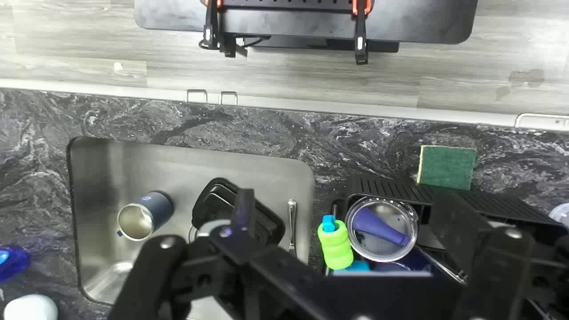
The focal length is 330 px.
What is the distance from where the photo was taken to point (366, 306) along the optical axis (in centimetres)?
7.4

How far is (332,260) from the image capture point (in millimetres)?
416

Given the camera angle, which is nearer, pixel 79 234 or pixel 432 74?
pixel 79 234

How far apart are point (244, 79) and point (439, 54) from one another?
2.489 feet

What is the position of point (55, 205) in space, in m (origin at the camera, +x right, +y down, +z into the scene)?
(-0.526, 0.101, 0.752)

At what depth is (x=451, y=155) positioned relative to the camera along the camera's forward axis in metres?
0.536

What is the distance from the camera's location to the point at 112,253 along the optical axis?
2.932 ft

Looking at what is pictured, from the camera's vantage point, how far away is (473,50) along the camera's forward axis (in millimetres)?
1131

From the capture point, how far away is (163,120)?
626 mm

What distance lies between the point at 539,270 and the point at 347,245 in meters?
0.306

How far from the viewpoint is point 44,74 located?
154.7 centimetres

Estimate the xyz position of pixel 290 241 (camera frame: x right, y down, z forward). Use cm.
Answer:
(1.5, 19.4, 79.4)

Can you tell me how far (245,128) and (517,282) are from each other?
545 mm

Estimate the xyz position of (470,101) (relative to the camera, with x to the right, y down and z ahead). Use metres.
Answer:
(0.670, -0.217, 1.175)

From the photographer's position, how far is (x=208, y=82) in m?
1.421

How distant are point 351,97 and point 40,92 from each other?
40.15 inches

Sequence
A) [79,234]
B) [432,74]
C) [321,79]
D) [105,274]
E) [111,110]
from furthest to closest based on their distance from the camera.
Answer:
[321,79], [432,74], [105,274], [79,234], [111,110]

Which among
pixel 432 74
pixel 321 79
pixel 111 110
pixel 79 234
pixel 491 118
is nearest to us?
pixel 491 118

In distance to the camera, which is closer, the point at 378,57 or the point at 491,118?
the point at 491,118

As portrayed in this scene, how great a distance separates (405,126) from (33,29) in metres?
1.734

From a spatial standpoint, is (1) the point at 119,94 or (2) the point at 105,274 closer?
(1) the point at 119,94

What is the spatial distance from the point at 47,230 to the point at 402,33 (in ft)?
2.882

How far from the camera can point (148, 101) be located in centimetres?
62.1
